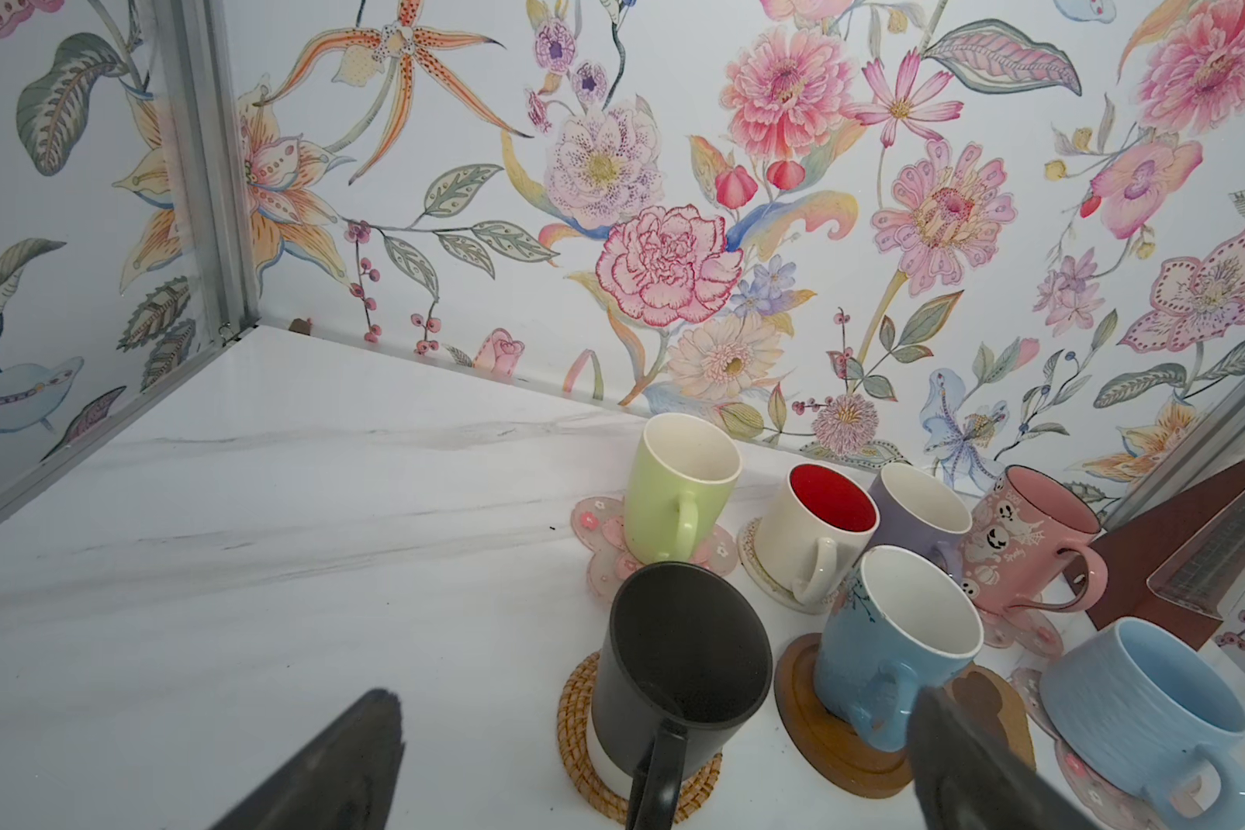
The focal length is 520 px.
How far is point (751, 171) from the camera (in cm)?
53.9
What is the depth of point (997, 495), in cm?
50.4
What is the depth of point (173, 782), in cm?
25.0
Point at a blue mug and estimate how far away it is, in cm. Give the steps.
Pixel: (1139, 706)
Opposite edges: (1111, 782), (1216, 673)
Size in pixels = sqrt((1216 - 1111)**2 + (782 - 673)**2) = 151 px
Physical size ~ 12.0 cm
Distance = focal length * physical size / size in pixels = 520 * 12.0 / 151 = 41.3 cm
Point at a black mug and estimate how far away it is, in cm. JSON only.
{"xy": [685, 655], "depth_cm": 32.0}
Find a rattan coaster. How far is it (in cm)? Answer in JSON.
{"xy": [576, 696], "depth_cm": 33.6}
